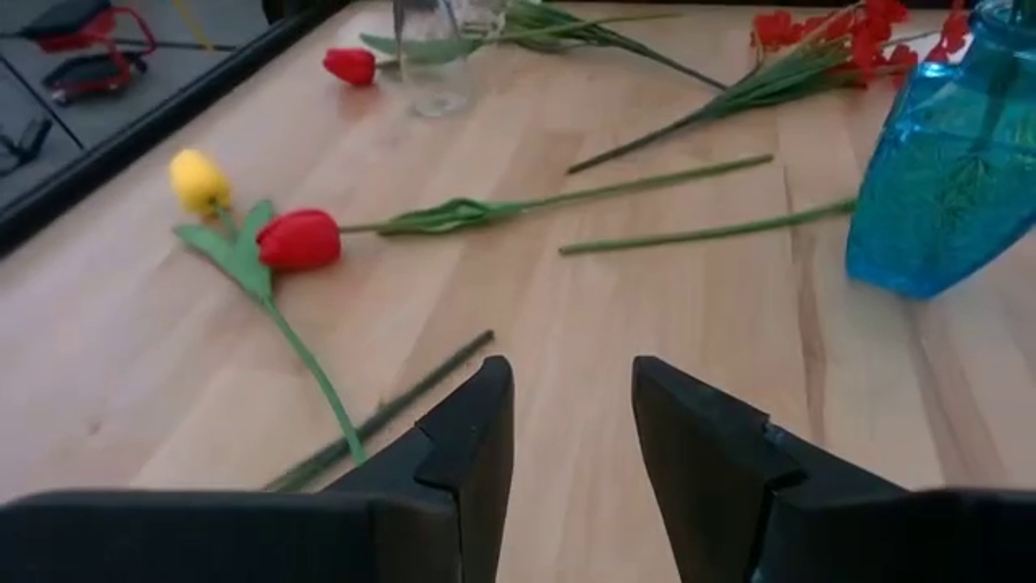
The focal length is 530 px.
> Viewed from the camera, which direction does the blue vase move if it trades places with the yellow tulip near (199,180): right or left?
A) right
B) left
B) left
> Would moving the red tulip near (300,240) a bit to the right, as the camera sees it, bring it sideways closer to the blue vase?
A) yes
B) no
A) yes
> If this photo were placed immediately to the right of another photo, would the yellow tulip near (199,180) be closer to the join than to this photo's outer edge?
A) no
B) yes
B) yes
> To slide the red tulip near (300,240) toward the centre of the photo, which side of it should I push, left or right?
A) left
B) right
A) left
